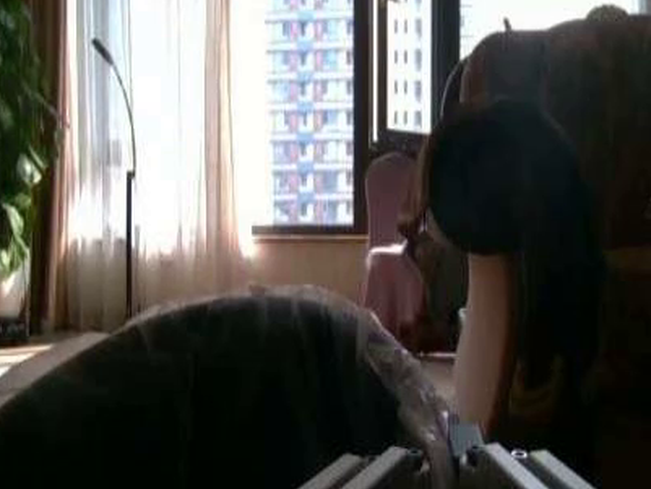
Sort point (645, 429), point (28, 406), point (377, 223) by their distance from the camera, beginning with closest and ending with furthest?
1. point (28, 406)
2. point (645, 429)
3. point (377, 223)

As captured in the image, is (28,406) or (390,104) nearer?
(28,406)

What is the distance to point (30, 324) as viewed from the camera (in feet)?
12.212

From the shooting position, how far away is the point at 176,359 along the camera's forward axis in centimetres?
24.6

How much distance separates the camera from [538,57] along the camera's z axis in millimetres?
1461

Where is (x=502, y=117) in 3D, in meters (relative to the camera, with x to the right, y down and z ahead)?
(0.313, -0.168, 0.904)

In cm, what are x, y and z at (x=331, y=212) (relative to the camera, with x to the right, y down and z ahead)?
(5.6, -16.8, 374.2)

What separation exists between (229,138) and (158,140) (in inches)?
19.62

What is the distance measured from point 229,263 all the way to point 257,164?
566mm

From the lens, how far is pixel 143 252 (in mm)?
3746

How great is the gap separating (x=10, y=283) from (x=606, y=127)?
3.127 metres

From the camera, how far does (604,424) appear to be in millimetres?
853

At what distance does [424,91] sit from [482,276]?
278.9 cm

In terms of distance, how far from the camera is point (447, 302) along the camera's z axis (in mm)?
2618

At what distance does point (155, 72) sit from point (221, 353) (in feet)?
12.474

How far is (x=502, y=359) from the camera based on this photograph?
3.037 feet

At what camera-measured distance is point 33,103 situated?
3301 millimetres

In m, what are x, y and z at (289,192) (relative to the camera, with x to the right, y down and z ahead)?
(-0.238, -0.271, 3.792)

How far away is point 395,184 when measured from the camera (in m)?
3.398

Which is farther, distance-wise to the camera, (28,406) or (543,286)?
(543,286)

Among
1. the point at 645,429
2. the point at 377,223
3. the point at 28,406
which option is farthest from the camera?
the point at 377,223

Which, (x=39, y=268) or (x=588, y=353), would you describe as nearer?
(x=588, y=353)

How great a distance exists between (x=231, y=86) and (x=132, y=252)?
1061 millimetres
